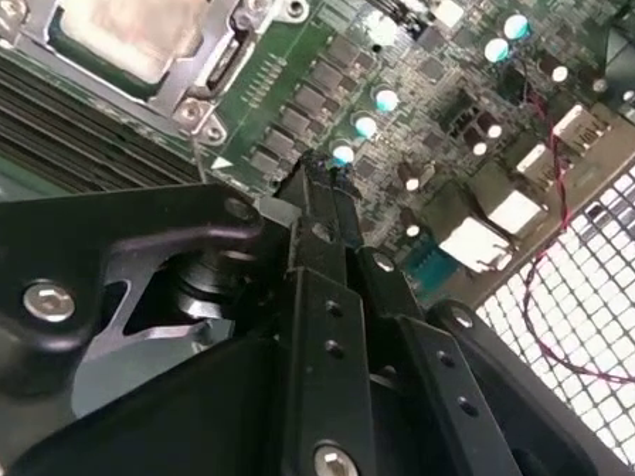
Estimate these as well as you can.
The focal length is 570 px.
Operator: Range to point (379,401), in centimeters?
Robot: 8.8 cm.
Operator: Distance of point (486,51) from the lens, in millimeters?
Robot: Around 197 mm.
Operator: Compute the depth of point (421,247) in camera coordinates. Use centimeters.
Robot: It's about 24.8 cm away.
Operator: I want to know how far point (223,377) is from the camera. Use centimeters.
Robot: 7.7 cm, roughly.
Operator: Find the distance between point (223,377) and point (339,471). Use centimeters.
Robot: Around 2.1 cm.
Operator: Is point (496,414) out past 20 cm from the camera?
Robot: No
